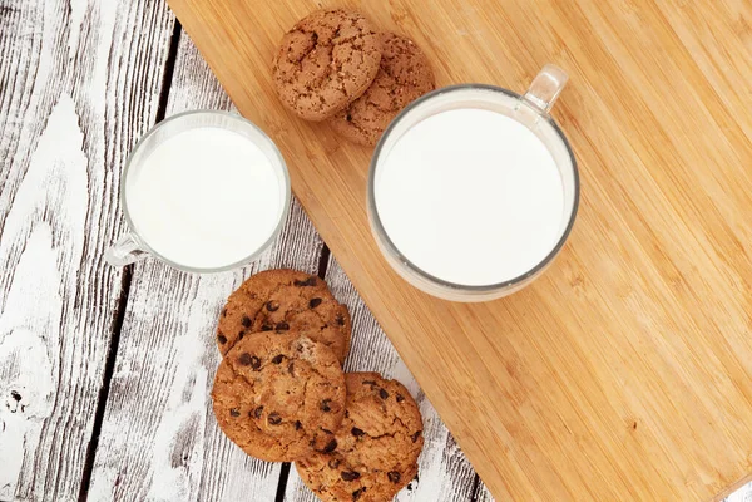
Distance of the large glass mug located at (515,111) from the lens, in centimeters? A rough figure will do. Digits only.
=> 54
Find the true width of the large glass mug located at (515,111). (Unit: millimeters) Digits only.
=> 92
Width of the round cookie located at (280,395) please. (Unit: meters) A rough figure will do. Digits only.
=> 0.07
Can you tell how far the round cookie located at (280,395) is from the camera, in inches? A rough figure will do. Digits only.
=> 23
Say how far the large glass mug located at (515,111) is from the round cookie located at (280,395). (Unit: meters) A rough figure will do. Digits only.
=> 0.18
